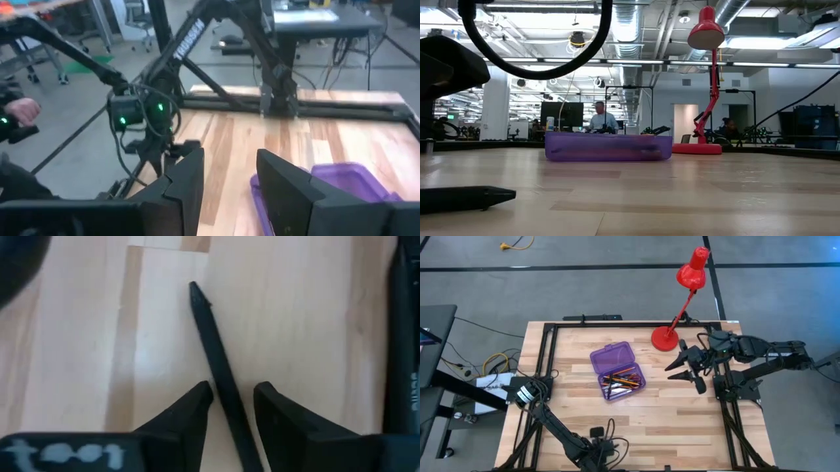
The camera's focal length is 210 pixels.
Are the camera and the point at (x=332, y=365) separated by more than 6 in? Answer yes or no. -> No.
Report the depth value at the point at (x=130, y=258). I need it in inches. Use a full sentence. -> The point at (x=130, y=258) appears at a camera distance of 4.1 in.
Estimate the distance from the camera to the black pen located at (x=213, y=354). I need it in inches. Use a full sentence. -> The range from the camera to the black pen located at (x=213, y=354) is 4.2 in.
